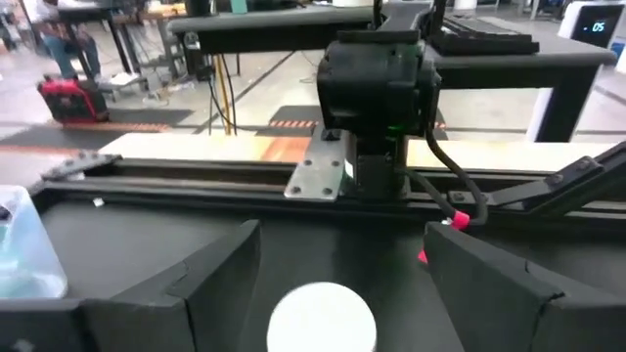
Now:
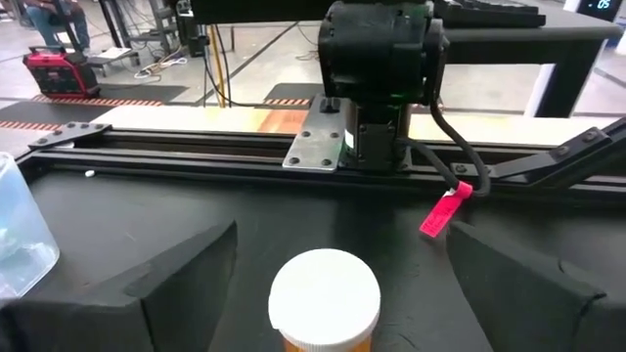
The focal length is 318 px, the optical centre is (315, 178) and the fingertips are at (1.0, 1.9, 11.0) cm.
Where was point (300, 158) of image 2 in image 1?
[302, 187]
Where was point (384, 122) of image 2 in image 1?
[382, 153]
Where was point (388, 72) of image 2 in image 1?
[384, 107]
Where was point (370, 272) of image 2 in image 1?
[365, 305]
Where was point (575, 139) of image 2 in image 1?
[569, 167]
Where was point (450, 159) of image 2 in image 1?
[448, 188]
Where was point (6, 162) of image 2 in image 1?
[21, 198]
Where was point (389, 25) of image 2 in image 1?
[383, 65]
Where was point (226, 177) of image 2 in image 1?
[230, 206]
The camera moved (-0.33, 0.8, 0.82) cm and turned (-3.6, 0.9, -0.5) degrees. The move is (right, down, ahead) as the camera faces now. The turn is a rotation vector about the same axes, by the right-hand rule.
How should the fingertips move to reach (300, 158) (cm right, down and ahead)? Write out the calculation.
In image 1: (302, 187)
Lens distortion: small
Corrected for the turn = (302, 187) rotated by (3.6, -0.9, 0.5) degrees = (297, 167)
Disparity in y = 167 - 158 = 9 px, too small to triangulate
Estimated depth: about 29.7 cm
Right of the camera = (x - centre x) * depth / focal length = (300 - 315) * 29.7 / 318 = -1.4 cm
Down from the camera = (y - centre y) * depth / focal length = (158 - 178) * 29.7 / 318 = -1.9 cm
From the fingertips = (right, down, depth) - fingertips = (-1.4, -1.9, 29.7) - (1.0, 1.9, 11.0) = (-2.4, -3.8, 18.7) cm
Between the fingers? no
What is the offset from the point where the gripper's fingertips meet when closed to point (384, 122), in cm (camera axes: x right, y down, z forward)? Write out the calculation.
In image 1: (382, 153)
Lens distortion: small
Corrected for the turn = (382, 153) rotated by (3.6, -0.9, 0.5) degrees = (378, 133)
Disparity in y = 133 - 122 = 11 px
Pixels from centre = 133 - 178 = -45 px
Depth = (focal length * move down - pixels from centre * move ahead) / disparity = (318 * 0.8 - (-45) * 0.82) / 11 = (254.4 - (-36.9)) / 11 = 291.3 / 11 = 26.5 cm
Right of the camera = (x - centre x) * depth / focal length = (384 - 315) * 26.5 / 318 = 5.8 cm
Down from the camera = (y - centre y) * depth / focal length = (122 - 178) * 26.5 / 318 = -4.7 cm
From the fingertips = (right, down, depth) - fingertips = (5.8, -4.7, 26.5) - (1.0, 1.9, 11.0) = (4.8, -6.6, 15.5) cm
Between the fingers? no
